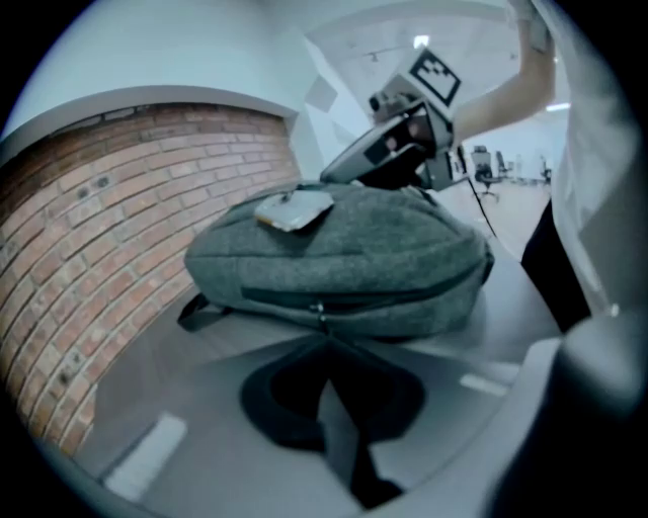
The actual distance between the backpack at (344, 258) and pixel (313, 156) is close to 1.091 meters.
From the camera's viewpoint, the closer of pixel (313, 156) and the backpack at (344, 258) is the backpack at (344, 258).
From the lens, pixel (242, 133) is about 0.580 meters away.
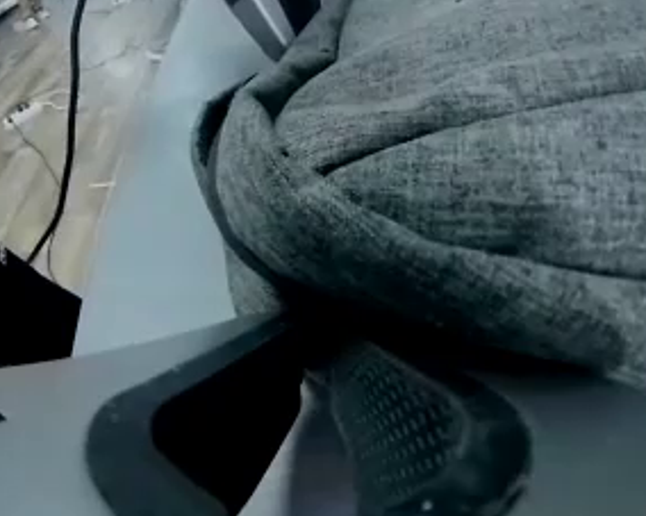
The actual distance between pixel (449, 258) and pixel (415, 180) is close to 0.020 meters.
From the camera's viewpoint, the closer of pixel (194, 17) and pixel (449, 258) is pixel (449, 258).
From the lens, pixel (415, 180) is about 0.081 meters away.
